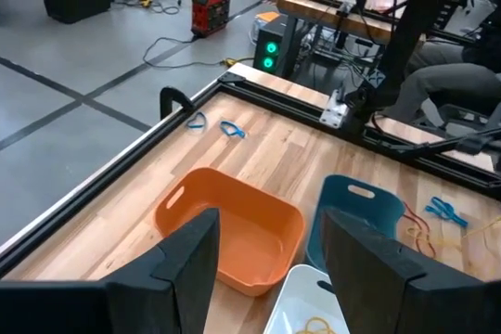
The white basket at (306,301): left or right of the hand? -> Looks like right.
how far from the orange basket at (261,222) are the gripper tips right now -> 42.1 cm.
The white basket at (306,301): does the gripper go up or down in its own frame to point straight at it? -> You'd move down.
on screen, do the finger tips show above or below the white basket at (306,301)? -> In the photo, the finger tips are above the white basket at (306,301).
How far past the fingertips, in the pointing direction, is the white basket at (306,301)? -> 25.3 cm or so.
